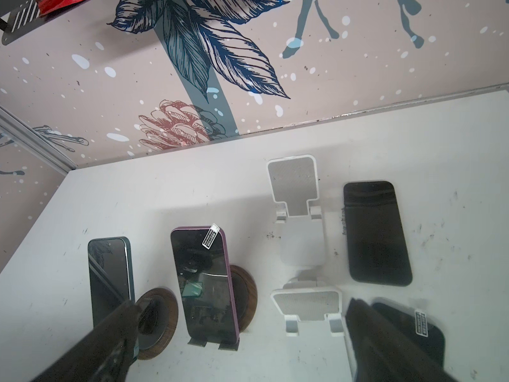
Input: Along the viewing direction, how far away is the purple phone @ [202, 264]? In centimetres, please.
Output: 25.7 cm
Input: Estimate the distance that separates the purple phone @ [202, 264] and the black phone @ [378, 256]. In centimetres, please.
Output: 23.6 cm
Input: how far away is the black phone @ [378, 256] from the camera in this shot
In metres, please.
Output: 0.292 m
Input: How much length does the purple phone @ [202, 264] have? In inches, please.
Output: 5.7 in
